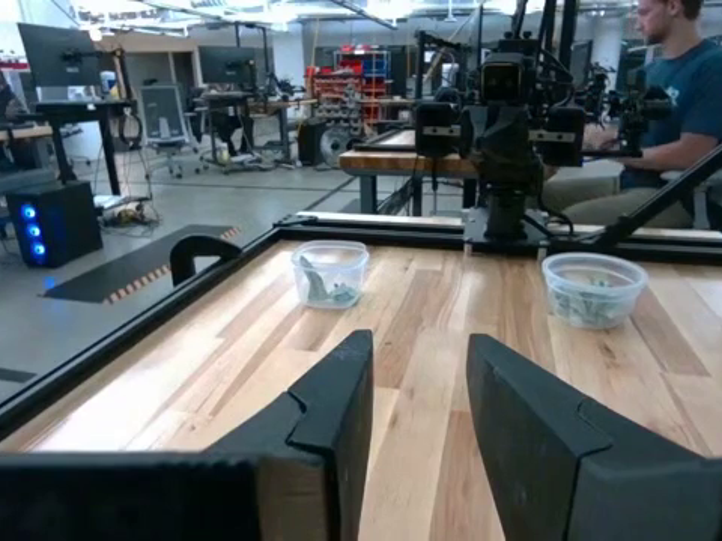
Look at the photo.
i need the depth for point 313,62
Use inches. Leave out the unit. 206.9
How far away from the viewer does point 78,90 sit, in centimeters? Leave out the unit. 367.9
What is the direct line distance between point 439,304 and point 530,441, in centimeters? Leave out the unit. 50.9
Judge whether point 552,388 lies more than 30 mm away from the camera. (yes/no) yes
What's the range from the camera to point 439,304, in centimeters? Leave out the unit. 57.3
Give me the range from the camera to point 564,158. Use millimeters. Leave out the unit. 530
